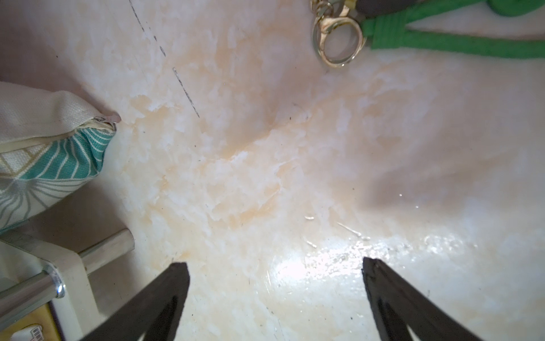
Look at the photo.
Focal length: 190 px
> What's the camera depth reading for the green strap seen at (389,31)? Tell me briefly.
The distance from the camera to the green strap seen at (389,31) is 0.094 m.
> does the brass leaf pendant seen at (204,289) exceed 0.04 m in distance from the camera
I'd need a view that shows the brass leaf pendant, and this one doesn't.
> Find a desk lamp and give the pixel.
I don't see a desk lamp.
